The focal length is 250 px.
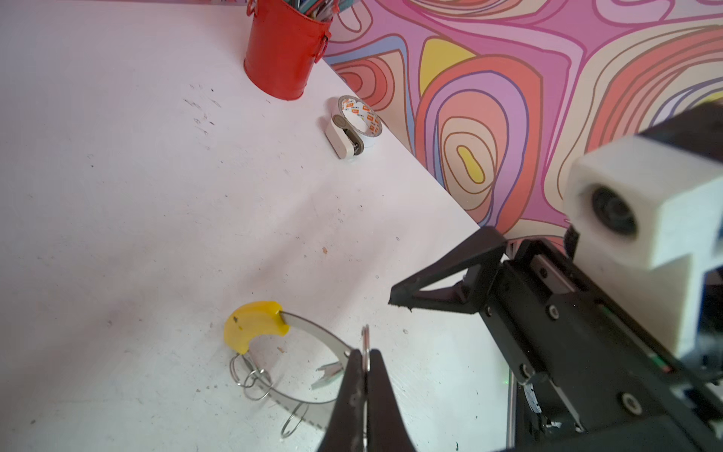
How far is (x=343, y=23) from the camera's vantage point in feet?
1.76

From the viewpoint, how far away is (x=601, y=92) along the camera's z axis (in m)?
0.41

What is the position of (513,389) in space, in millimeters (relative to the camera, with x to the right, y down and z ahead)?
(216, 226, 364)

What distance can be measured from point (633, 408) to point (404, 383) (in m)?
0.22

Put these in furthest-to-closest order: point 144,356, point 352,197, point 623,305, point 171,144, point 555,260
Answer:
point 352,197, point 171,144, point 144,356, point 555,260, point 623,305

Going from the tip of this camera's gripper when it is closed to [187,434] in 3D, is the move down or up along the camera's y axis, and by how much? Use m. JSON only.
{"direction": "down", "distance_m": 0.086}

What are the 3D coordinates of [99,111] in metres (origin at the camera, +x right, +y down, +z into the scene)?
(-0.252, -0.098, 0.241)

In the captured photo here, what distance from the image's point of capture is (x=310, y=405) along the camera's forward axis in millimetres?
219

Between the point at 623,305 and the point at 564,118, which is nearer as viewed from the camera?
the point at 623,305

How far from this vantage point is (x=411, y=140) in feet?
1.96

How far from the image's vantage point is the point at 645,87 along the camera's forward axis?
380 mm

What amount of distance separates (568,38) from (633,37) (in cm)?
7.7

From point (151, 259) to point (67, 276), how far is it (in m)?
0.05

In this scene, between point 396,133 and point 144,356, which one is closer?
point 144,356

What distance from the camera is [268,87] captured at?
0.37m

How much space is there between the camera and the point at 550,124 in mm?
457

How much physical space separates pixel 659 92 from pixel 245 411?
0.65 metres

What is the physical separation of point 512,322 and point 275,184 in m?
0.27

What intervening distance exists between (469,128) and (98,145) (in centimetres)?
55.9

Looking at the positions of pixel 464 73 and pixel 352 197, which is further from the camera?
pixel 464 73

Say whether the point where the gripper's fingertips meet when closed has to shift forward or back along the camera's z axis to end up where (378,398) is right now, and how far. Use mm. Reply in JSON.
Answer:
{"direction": "back", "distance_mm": 25}

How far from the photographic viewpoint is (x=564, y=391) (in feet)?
0.43

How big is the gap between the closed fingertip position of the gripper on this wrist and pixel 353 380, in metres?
0.02

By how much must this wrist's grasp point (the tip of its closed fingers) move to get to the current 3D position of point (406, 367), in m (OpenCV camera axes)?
(0.049, 0.105, 0.196)

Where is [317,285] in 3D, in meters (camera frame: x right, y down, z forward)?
(-0.051, 0.065, 0.277)

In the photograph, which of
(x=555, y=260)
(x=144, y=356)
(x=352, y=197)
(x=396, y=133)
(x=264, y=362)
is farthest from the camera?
(x=396, y=133)

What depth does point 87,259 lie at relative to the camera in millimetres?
189
